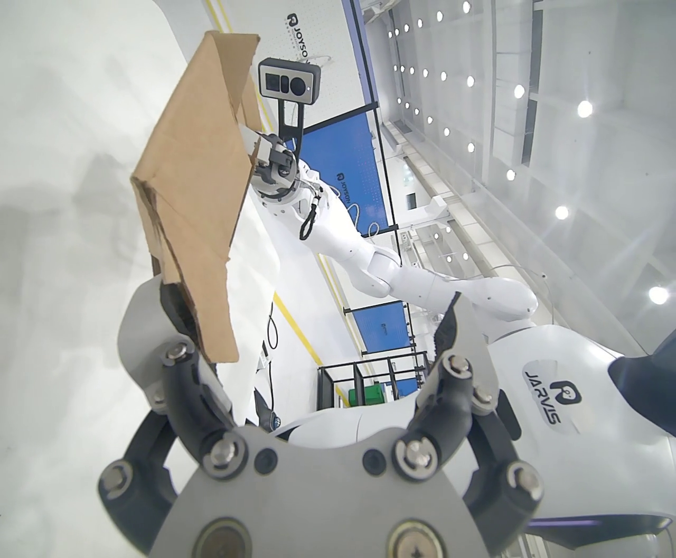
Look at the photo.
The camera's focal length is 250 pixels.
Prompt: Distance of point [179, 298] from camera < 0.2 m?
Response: yes

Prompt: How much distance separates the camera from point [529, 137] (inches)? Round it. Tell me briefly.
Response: Seen from the camera, point [529, 137] lies at a depth of 146 in.

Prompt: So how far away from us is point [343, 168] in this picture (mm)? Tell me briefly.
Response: The range from the camera to point [343, 168] is 2893 mm.

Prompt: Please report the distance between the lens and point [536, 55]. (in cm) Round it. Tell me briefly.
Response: In camera coordinates, point [536, 55] has a depth of 304 cm.

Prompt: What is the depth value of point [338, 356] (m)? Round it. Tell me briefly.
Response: The distance between the lens and point [338, 356] is 3.39 m.

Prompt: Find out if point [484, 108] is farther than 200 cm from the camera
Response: yes

